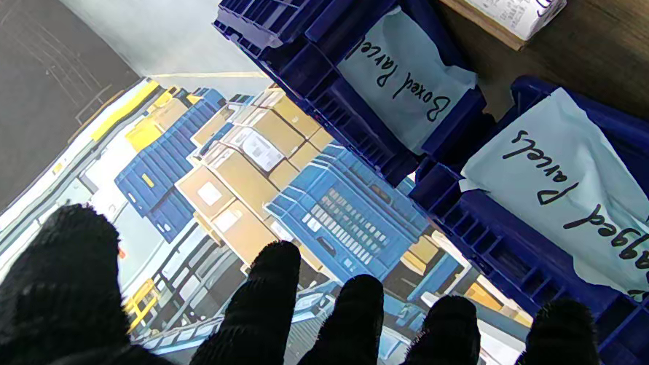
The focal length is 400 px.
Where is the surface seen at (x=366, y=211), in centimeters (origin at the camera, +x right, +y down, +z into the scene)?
(5.9, 4.1, 57.0)

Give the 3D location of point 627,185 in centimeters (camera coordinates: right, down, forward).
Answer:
(19.2, 0.2, 24.7)

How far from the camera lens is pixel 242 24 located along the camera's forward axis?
16.25 inches

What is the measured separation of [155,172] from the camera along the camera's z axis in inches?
25.84

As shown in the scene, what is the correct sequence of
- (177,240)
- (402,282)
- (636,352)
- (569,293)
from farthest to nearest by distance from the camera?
(177,240) > (402,282) > (569,293) > (636,352)

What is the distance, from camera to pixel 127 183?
0.662m

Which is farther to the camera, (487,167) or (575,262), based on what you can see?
(487,167)

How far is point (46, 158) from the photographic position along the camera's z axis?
0.718 m

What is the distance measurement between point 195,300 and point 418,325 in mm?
310

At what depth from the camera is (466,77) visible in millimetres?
378

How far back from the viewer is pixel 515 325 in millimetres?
499

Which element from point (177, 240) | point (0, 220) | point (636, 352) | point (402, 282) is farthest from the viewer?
point (0, 220)

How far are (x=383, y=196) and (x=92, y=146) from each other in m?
0.515

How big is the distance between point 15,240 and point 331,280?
55.0 centimetres

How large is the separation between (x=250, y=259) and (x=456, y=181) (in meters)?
0.359

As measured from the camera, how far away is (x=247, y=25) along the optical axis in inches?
15.66

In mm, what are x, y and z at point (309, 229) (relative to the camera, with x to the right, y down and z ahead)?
(-22, 67, 575)

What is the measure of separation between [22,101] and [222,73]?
0.412 metres

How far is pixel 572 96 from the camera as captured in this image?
0.275 meters

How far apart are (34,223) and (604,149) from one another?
80.6 cm

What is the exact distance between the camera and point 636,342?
20.5 centimetres

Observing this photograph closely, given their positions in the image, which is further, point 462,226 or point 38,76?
point 38,76

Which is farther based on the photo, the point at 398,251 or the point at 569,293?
the point at 398,251
